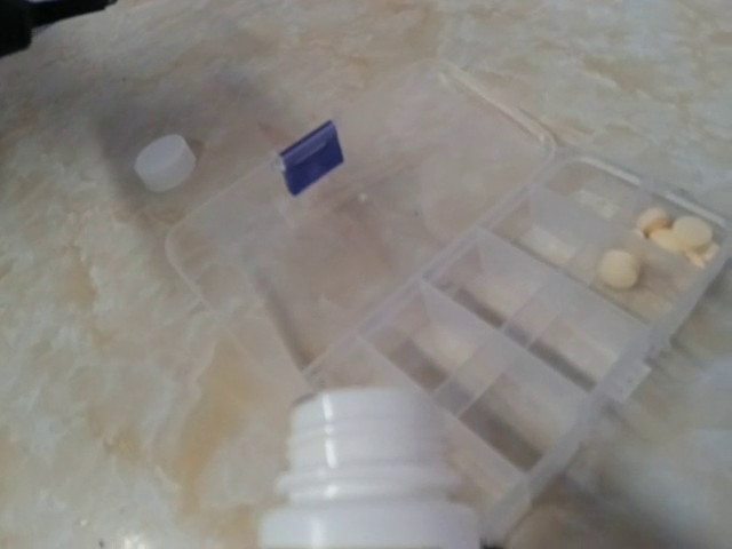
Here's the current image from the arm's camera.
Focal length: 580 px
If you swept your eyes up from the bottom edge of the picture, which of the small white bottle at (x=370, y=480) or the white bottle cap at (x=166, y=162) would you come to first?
the small white bottle

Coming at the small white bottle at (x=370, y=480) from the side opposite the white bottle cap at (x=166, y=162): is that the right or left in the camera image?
right

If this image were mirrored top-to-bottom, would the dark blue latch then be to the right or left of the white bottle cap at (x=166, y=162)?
right

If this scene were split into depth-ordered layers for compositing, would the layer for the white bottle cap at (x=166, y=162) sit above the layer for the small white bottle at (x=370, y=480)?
no

